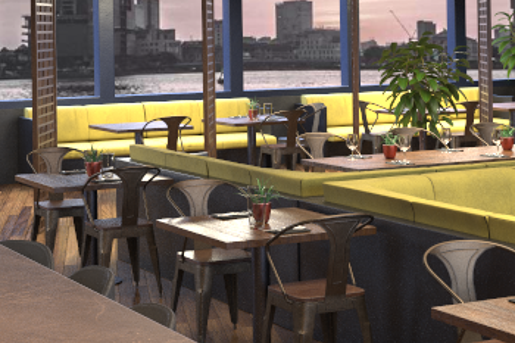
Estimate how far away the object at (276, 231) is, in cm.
684.4
